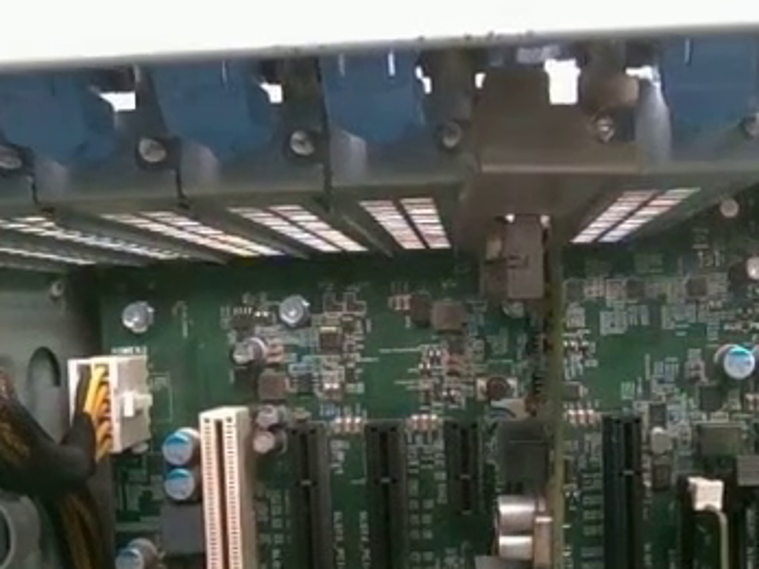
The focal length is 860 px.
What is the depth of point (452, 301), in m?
0.223
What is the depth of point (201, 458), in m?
0.224
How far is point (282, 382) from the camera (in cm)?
22.5
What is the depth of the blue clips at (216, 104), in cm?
10.2
